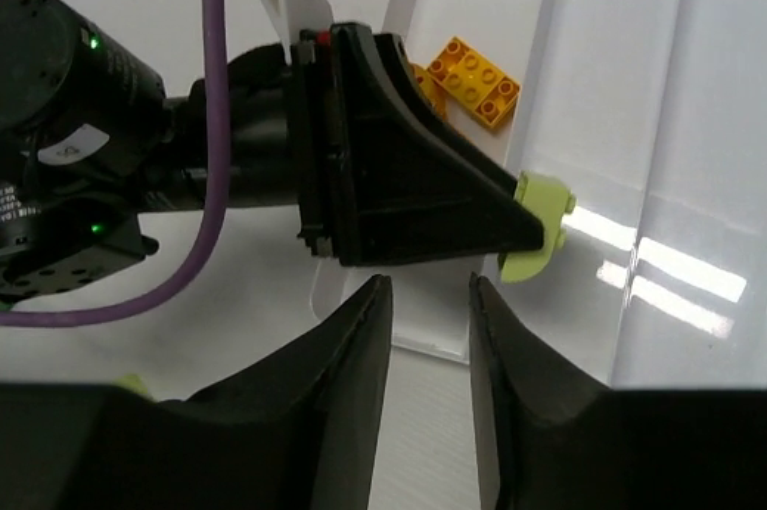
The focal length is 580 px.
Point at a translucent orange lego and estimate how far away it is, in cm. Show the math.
Location: (469, 77)
Edge pixels: (460, 102), (490, 64)
Span in pixels = sqrt((490 - 460)**2 + (102 - 64)**2) = 48 px
Physical span ~ 3.0 cm
Distance from the camera = focal length * physical span / span in pixels = 580 * 3.0 / 48 = 36.2 cm
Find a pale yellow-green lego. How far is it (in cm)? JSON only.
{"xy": [545, 195], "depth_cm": 25.8}
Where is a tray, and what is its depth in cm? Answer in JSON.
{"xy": [671, 62], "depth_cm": 35.2}
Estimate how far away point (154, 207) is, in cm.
27.6
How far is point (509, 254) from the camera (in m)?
0.259
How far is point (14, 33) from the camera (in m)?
0.202
